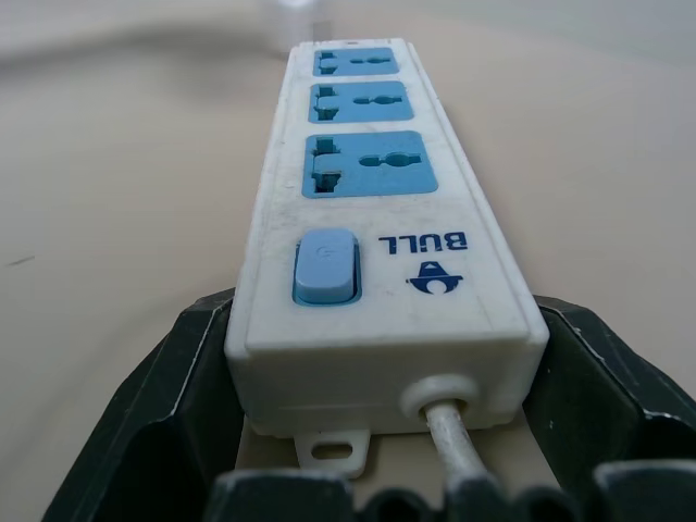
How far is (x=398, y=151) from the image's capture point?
0.114m

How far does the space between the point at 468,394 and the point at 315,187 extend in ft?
0.193

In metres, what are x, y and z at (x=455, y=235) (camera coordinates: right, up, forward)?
(0.023, 0.005, 0.087)

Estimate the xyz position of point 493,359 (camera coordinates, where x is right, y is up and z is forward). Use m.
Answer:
(0.025, -0.017, 0.072)

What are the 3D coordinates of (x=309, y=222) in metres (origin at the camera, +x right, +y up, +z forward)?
(-0.007, 0.008, 0.093)

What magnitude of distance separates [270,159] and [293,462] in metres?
0.074

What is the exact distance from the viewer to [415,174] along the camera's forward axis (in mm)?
106

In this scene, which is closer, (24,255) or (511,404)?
(511,404)

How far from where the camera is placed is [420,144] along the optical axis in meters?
0.118

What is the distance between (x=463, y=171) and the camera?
4.15 inches

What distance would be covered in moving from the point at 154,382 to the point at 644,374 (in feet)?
0.233

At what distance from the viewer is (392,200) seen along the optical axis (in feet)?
0.320

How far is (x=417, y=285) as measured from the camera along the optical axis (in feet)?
0.256

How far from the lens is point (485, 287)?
7.6cm

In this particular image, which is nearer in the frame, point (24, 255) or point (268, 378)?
point (268, 378)

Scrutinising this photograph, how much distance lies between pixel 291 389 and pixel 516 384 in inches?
1.57

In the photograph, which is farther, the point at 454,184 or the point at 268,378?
the point at 454,184

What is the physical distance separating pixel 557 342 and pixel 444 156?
5.9 cm

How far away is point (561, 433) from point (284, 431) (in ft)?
0.163

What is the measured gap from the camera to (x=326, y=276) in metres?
0.076

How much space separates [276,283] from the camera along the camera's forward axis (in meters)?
0.079
